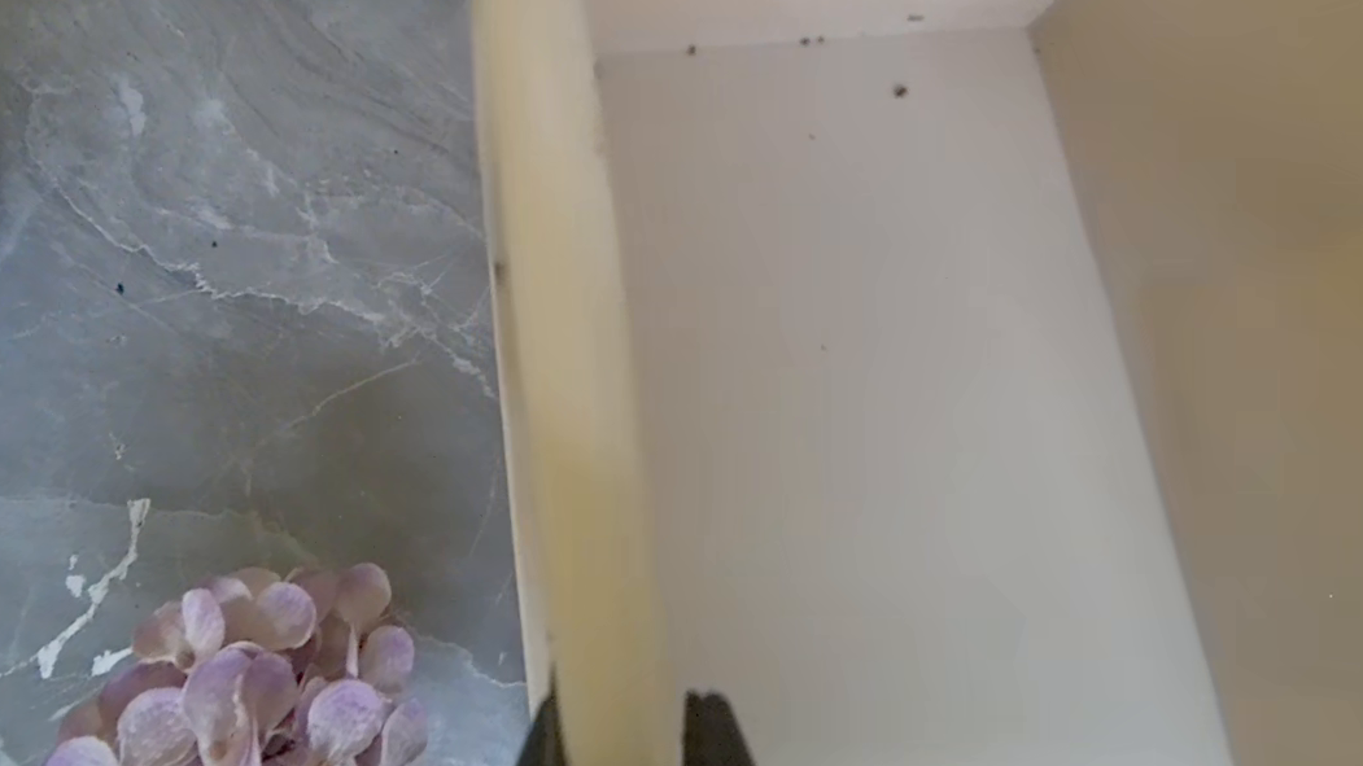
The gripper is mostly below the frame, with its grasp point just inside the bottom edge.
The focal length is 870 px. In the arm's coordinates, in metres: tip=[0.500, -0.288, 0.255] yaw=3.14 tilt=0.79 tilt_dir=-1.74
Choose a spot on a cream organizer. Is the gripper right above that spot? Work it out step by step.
Cream organizer: pixel (1075, 197)
Where the gripper would land: (622, 746)
Offset right in the picture ≈ 0.090 m
Offset up in the picture ≈ 0.077 m
Picture right, in the arm's axes = (cos(yaw), sin(yaw)) = (cos(3.14), sin(3.14)) = (-1.000, 0.002)
Picture up, in the arm's axes = (-sin(yaw), cos(yaw)) = (-0.002, -1.000)
Move = offset right * picture right + offset up * picture up = 0.090 * (-1.000, 0.002) + 0.077 * (-0.002, -1.000) = (-0.090, -0.077) m
Goal = tip + move = (0.500, -0.288) + (-0.090, -0.077) = (0.410, -0.365) m
Distance to move = sqrt((-0.090)^2 + (-0.077)^2) = 0.118 m
Lined up (within 0.02 m)? 0.118 >= 0.02, so no
